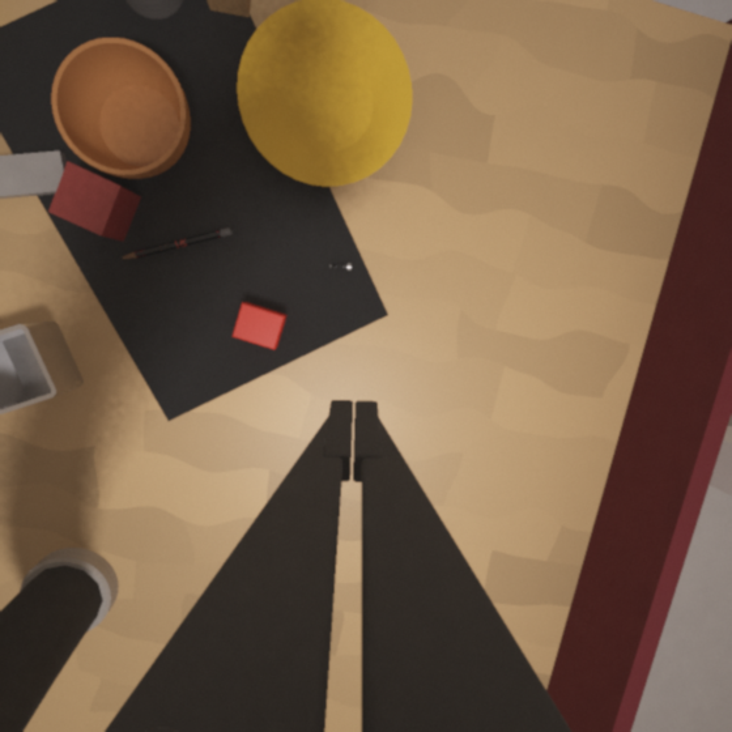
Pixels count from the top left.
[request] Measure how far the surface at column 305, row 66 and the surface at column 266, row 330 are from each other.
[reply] 25.1 centimetres
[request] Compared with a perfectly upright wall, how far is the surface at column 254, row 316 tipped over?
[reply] 90°
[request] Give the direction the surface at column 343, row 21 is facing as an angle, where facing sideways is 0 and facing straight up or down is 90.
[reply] 66°
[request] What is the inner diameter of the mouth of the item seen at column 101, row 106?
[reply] 9.9 centimetres
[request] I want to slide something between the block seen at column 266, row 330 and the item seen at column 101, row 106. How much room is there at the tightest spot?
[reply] 13.3 centimetres
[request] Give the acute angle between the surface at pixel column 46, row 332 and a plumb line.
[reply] 0°
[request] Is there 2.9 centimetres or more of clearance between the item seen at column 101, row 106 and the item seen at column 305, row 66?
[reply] yes
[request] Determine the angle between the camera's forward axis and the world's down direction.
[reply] 10°
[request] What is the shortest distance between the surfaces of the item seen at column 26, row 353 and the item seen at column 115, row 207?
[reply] 10.0 centimetres
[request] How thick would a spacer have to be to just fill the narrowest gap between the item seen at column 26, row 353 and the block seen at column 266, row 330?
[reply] 16.1 centimetres
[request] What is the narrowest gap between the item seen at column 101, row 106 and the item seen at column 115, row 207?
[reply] 0.5 centimetres
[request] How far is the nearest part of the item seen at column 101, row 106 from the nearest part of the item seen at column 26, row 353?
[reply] 15.2 centimetres
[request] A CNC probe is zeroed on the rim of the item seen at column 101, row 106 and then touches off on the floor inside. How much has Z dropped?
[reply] 4.4 centimetres
